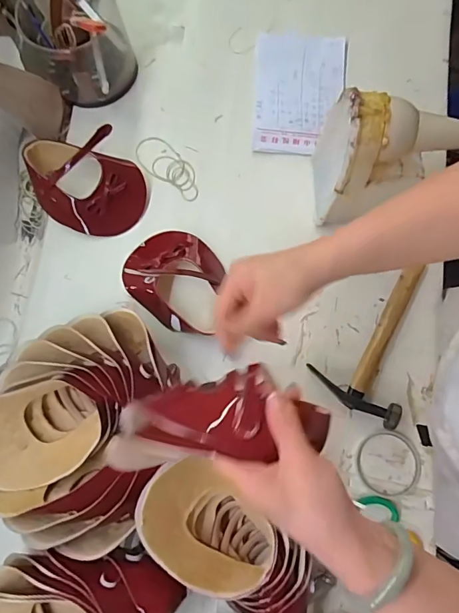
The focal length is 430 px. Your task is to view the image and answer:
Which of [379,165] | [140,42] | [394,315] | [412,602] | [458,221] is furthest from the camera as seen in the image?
[140,42]

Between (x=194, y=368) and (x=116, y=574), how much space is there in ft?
0.861

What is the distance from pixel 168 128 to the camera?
70.3cm

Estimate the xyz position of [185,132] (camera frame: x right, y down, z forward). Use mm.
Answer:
(-71, -282, 704)

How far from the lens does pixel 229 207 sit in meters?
0.693

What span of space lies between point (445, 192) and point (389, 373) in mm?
320

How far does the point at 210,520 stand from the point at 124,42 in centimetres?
70.2

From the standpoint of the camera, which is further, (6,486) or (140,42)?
(140,42)

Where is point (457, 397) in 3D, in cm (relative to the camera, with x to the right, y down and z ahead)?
(18.2, 7.3, 34.7)

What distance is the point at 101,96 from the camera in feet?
2.277

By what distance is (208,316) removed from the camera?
593 millimetres

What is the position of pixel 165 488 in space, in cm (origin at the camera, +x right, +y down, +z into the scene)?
(-7.4, 21.1, 50.6)

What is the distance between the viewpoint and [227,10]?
29.35 inches

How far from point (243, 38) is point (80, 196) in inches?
15.27

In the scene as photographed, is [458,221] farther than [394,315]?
No

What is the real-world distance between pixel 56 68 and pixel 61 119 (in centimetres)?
7.6

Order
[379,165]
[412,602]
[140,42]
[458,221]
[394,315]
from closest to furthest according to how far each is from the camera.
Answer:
1. [412,602]
2. [458,221]
3. [379,165]
4. [394,315]
5. [140,42]

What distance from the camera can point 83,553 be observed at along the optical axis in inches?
19.67

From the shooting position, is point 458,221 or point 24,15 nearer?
point 458,221

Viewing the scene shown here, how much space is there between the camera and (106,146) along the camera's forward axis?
2.184 ft

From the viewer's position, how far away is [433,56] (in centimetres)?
73.4

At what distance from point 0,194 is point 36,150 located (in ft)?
0.303

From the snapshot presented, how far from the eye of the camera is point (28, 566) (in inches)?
19.57
